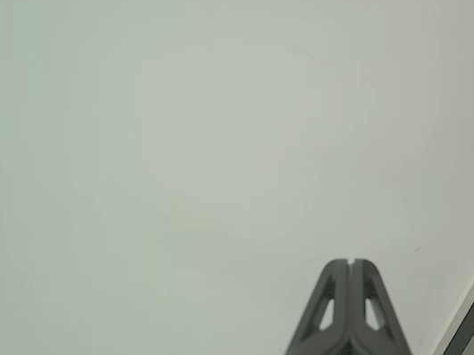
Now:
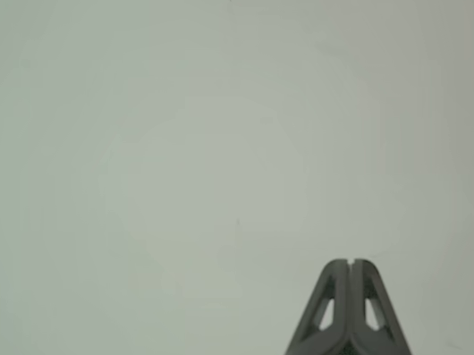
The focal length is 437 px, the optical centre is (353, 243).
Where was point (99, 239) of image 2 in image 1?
[18, 189]
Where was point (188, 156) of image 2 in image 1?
[135, 122]
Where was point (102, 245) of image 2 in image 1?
[19, 196]
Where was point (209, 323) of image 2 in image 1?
[122, 299]
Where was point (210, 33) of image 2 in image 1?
[185, 5]
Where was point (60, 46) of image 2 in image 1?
out of view
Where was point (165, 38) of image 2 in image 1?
out of view
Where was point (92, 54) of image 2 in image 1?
out of view
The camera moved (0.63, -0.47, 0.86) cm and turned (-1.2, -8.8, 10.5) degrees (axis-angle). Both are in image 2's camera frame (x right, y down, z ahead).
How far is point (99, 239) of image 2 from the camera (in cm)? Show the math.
Match in image 1: (18, 189)
Lens distortion: too large to triangulate
Depth by eye ≈ 71.3 cm
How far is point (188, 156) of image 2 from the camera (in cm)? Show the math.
Match in image 1: (135, 122)
Lens distortion: small
Corrected for the turn = (135, 122) rotated by (1.2, 8.8, -10.5) degrees = (195, 154)
Disparity in x = 195 - 188 = 7 px, too small to triangulate
Depth by eye ≈ 65.2 cm
